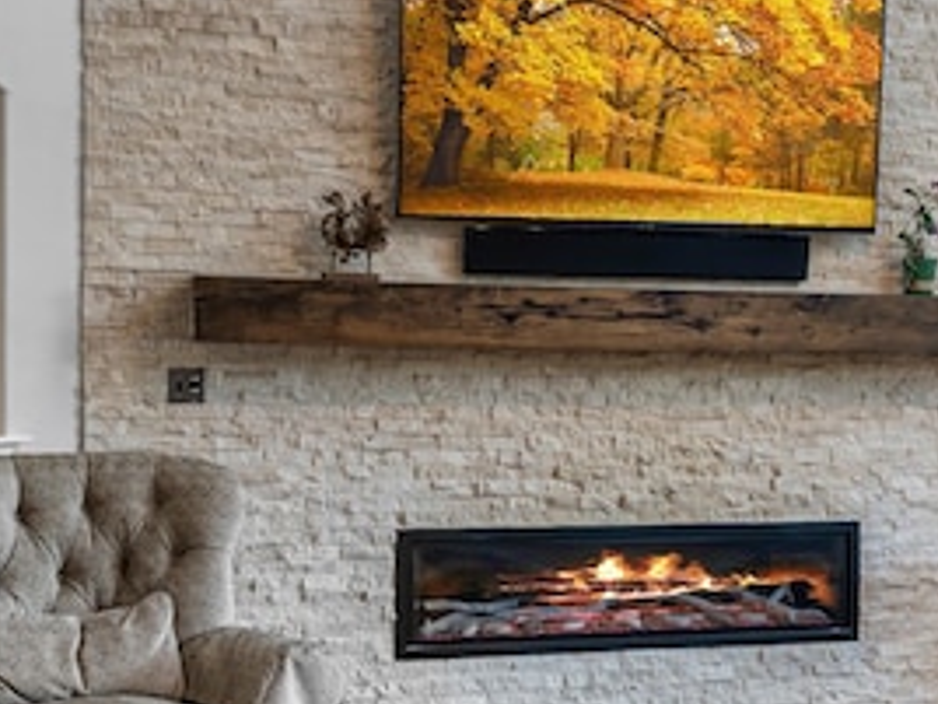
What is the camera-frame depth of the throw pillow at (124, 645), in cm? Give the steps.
Edge pixels: (155, 592), (155, 697)
Actual span across the view ≈ 26.6 cm
Span in the image = 697 − 592 = 105 px
Focal length ≈ 1600 px
Depth = focal length × actual span / span in the image = 1600 × 26.6 / 105 = 405.3 cm
